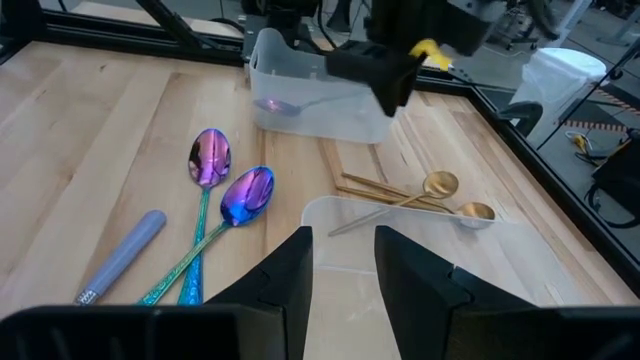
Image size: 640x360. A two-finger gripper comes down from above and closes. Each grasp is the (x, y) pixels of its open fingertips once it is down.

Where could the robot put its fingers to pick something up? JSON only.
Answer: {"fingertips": [[450, 219], [497, 219]]}

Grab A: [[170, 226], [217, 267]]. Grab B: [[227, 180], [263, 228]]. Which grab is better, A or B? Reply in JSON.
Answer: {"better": "B", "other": "slips"}

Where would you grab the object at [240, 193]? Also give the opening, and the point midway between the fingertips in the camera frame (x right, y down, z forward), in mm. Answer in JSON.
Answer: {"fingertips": [[230, 176], [268, 229]], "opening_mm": 78, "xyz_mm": [-67, 19, 317]}

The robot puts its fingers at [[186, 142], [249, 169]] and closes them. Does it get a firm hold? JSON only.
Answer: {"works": true}

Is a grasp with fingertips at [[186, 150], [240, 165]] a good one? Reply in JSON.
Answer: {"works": true}

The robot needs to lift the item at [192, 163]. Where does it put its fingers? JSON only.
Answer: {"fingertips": [[173, 163], [243, 158]]}

